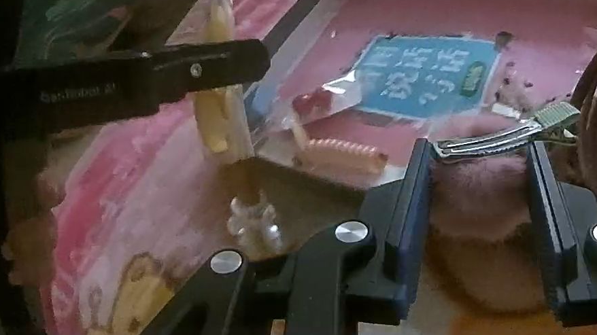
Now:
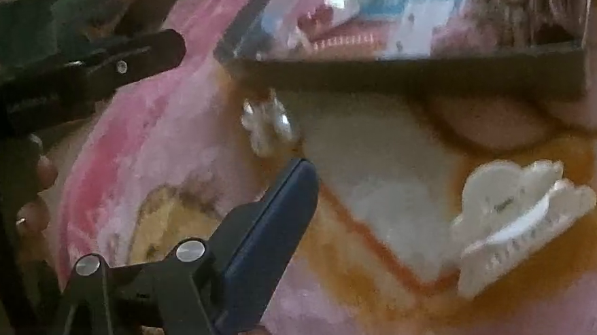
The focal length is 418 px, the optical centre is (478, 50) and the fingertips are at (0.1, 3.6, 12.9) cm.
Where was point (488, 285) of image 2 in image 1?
out of view
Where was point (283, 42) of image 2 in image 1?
[277, 120]
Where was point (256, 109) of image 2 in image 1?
[244, 210]
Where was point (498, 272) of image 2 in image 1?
out of view
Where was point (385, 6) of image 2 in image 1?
[391, 100]
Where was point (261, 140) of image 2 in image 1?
[248, 248]
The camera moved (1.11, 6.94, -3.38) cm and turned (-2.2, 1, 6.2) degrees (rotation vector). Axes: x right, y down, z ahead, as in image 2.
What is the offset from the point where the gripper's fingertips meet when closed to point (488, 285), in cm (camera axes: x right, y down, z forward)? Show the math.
Same point in image 1: out of view, so can't triangulate
Depth by eye ~ 16.9 cm
Right of the camera ~ 0.5 cm
Down from the camera ~ 10.7 cm
From the fingertips = (right, down, depth) - fingertips = (0.5, 10.7, 16.9) - (0.1, 3.6, 12.9) = (0.4, 7.1, 4.0) cm
Is that point where the fingertips would close? no
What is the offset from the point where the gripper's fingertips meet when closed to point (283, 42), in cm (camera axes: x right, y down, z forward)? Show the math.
Same point in image 1: (277, 120)
Lens distortion: too large to triangulate
Depth by eye ~ 32.7 cm
Right of the camera ~ -16.6 cm
Down from the camera ~ -0.7 cm
From the fingertips = (right, down, depth) - fingertips = (-16.6, -0.7, 32.7) - (0.1, 3.6, 12.9) = (-16.7, -4.3, 19.8) cm
Is that point where the fingertips would close? no
